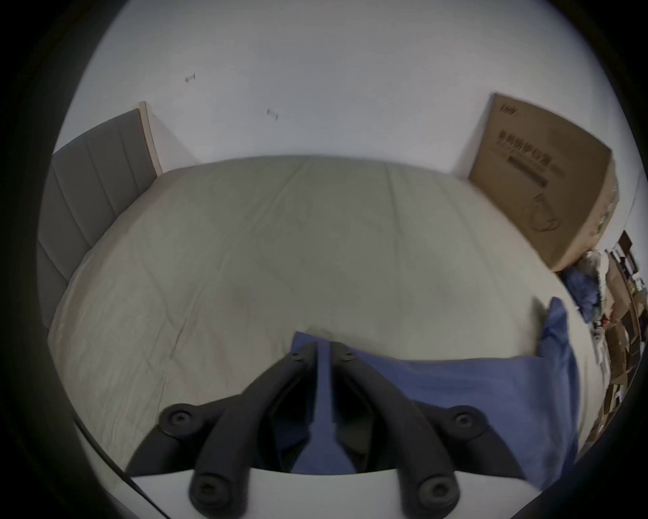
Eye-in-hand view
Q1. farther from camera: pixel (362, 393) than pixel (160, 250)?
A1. no

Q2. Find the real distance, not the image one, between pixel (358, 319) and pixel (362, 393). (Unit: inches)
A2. about 6.2 inches

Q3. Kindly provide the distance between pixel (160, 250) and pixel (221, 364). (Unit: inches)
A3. about 10.0 inches

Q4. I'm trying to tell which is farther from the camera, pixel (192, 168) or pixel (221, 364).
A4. pixel (192, 168)

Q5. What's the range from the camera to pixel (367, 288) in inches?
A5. about 9.8 inches

